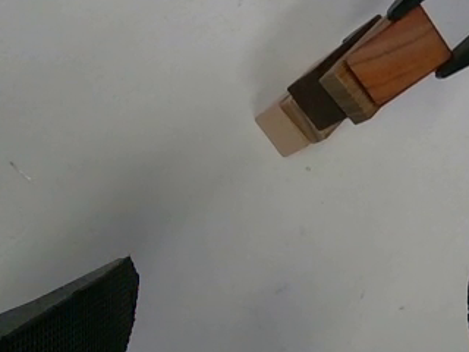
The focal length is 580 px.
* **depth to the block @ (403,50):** 26.4 centimeters
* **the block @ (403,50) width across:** 4.1 centimeters
